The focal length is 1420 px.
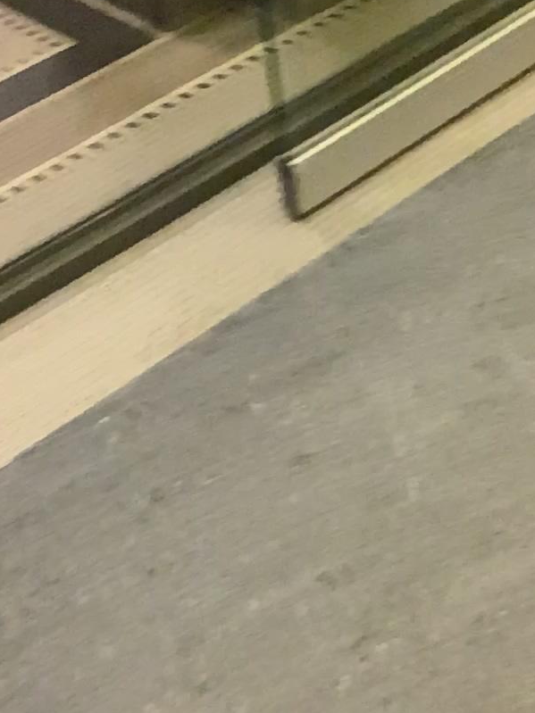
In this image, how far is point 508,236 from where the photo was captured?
2.26 metres

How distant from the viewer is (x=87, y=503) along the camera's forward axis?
6.27 feet

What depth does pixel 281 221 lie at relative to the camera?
7.71ft

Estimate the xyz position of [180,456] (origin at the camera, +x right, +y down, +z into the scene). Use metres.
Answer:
(-0.12, 0.14, 1.96)

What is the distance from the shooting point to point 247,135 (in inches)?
102

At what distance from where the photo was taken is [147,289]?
2263mm

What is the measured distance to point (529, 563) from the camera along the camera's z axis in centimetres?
173

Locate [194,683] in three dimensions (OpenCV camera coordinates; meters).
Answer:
(-0.09, 0.38, 1.66)

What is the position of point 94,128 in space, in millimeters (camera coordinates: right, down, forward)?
(-324, -427, 2698)

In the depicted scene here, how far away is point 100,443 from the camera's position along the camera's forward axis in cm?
200

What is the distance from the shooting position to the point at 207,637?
171cm

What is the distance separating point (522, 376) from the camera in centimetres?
200
